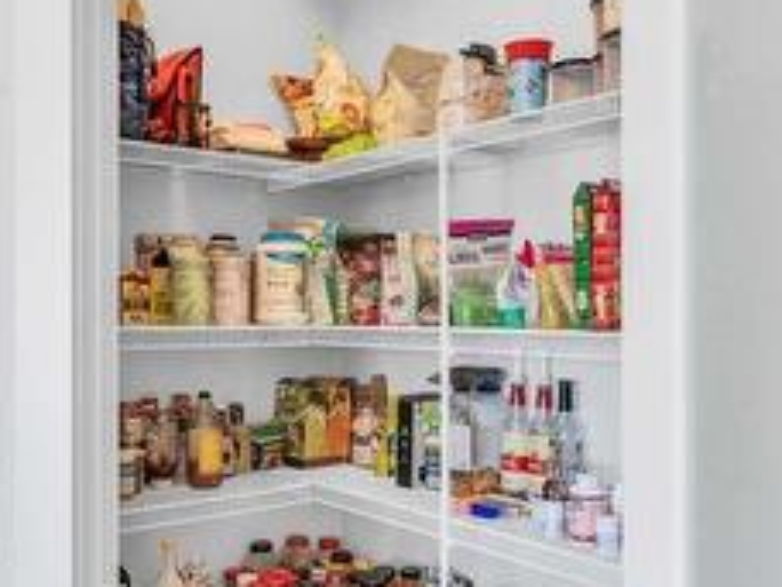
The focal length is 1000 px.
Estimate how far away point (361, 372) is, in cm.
270.3
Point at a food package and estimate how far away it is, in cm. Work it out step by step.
Location: (478, 269)
Edges: (471, 327), (485, 217)
Size in pixels = √((485 - 471)² + (327 - 217)²) = 111 px
Physical size ≈ 23.3 cm
Depth = focal length · physical size / size in pixels = 1000 · 23.3 / 111 = 209.9 cm
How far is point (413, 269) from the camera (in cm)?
227.8
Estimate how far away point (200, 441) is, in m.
2.340
